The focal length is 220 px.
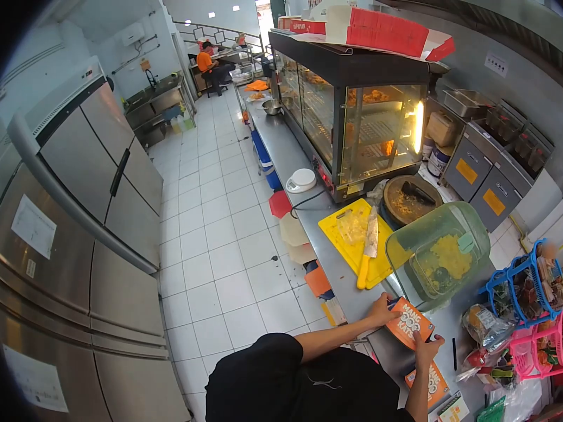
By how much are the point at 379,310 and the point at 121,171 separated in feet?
6.780

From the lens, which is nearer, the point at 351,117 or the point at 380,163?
the point at 351,117

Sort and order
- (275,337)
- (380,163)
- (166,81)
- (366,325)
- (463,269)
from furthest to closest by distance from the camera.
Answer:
(166,81) > (380,163) > (463,269) > (366,325) > (275,337)

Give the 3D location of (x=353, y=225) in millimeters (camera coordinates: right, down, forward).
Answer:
(282, 58, 819)

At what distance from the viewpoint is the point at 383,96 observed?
0.724 metres

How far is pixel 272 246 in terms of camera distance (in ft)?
6.029

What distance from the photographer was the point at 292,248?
4.938 ft

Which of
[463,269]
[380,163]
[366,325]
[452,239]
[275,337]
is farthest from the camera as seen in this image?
[380,163]

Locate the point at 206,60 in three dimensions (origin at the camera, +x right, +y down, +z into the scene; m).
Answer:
(-1.542, -2.936, 3.284)

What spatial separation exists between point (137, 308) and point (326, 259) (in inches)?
51.39

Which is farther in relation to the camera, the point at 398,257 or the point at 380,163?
the point at 380,163

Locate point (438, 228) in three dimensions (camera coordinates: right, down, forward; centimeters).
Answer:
(64.8, 6.8, 72.0)

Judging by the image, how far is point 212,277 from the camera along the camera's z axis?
1.747 meters

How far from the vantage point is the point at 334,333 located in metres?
0.464

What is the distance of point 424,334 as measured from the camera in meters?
0.485

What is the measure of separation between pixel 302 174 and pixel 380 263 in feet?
1.839

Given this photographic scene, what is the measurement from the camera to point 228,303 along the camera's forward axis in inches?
61.64

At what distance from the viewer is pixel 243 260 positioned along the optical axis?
1805 millimetres

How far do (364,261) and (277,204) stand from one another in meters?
1.042

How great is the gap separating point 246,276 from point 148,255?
2.922 ft

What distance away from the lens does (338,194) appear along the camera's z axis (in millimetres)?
888

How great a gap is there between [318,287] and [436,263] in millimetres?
805
